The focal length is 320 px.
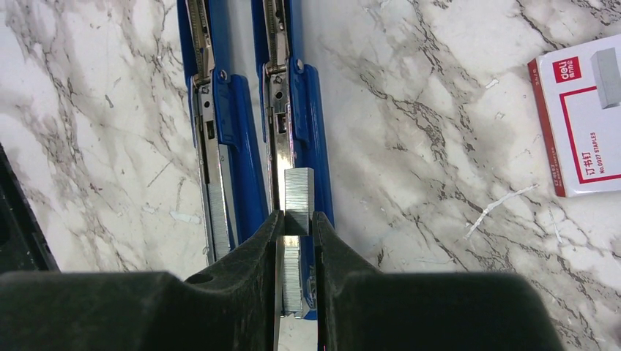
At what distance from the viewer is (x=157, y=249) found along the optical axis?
0.236 meters

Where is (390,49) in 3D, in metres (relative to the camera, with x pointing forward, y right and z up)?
(0.180, 0.045, 0.073)

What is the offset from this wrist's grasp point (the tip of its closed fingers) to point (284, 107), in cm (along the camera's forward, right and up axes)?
(2.2, -1.0, 5.6)

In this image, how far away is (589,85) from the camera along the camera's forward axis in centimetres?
14.2

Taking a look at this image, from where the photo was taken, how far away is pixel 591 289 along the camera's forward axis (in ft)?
0.499

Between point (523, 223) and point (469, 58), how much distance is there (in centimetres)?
9.0

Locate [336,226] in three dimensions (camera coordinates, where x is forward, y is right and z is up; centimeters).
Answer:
(19.2, 1.5, -2.9)

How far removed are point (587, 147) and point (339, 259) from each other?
0.135 m

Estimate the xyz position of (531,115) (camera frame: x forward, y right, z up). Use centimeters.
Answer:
(15.9, 11.0, 3.1)

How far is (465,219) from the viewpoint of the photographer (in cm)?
16.9

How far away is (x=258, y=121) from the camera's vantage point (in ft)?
0.680

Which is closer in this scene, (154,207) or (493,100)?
(493,100)

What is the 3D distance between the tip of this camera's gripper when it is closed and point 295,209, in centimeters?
0.5

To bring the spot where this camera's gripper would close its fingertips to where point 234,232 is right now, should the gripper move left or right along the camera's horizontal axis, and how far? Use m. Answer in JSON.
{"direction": "left", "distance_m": 0.040}

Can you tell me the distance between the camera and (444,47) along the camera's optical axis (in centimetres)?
17.1

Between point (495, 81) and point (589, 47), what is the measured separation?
0.124 feet

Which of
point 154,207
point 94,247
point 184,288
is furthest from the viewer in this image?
point 94,247

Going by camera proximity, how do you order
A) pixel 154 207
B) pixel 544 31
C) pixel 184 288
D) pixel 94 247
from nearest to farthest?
pixel 184 288, pixel 544 31, pixel 154 207, pixel 94 247

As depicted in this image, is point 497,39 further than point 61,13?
No

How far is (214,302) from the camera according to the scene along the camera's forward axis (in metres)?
0.045

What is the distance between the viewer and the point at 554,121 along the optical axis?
5.80 inches

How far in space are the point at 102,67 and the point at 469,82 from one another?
10.53 inches

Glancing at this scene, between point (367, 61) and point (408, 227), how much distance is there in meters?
0.099

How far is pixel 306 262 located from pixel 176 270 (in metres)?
0.123

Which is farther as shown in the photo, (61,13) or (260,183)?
(61,13)

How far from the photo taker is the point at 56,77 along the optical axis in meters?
0.268

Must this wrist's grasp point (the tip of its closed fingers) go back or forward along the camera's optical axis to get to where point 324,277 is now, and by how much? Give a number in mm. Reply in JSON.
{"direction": "back", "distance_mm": 76}
